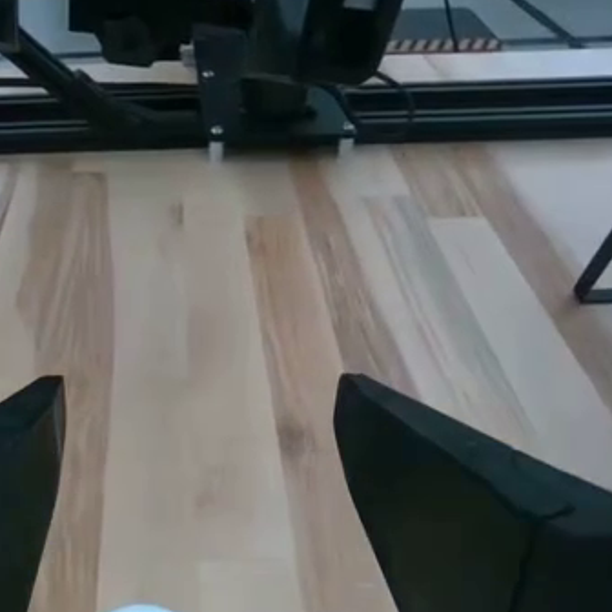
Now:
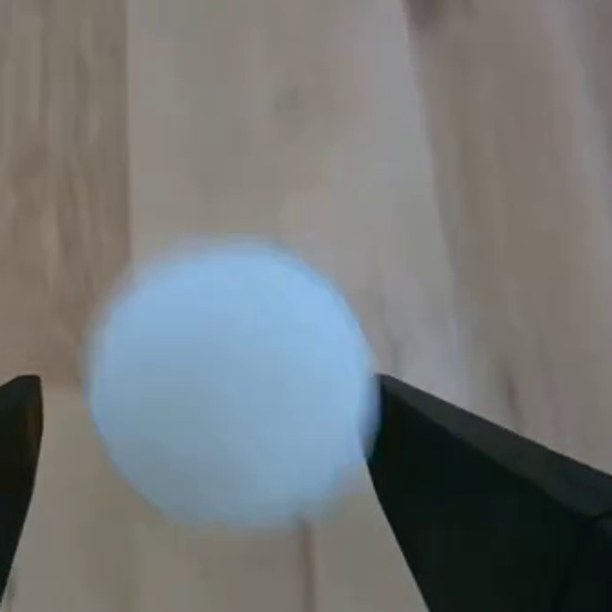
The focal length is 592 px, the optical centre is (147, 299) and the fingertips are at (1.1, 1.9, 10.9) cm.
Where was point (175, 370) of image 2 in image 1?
out of view
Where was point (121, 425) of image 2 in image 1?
out of view
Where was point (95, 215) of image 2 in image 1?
[77, 565]
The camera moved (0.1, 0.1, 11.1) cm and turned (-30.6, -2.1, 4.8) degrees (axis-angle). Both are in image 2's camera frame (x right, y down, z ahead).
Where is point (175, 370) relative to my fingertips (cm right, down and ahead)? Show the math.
In image 1: out of view, so can't triangulate
Depth ≈ 9.4 cm
Right of the camera = (x - centre x) * depth / focal length = (175 - 147) * 9.4 / 592 = 0.4 cm
Down from the camera = (y - centre y) * depth / focal length = (370 - 299) * 9.4 / 592 = 1.1 cm
Offset = (right, down, depth) - fingertips = (0.4, 1.1, 9.4) - (1.1, 1.9, 10.9) = (-0.7, -0.8, -1.5) cm
Would the fingertips close on that exact spot? maybe
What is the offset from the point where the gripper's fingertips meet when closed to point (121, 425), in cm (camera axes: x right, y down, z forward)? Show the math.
In image 1: out of view, so can't triangulate
Depth ≈ 9.3 cm
Right of the camera = (x - centre x) * depth / focal length = (121 - 147) * 9.3 / 592 = -0.4 cm
Down from the camera = (y - centre y) * depth / focal length = (425 - 299) * 9.3 / 592 = 2.0 cm
Offset = (right, down, depth) - fingertips = (-0.4, 2.0, 9.3) - (1.1, 1.9, 10.9) = (-1.5, 0.1, -1.6) cm
Would the fingertips close on that exact spot? yes
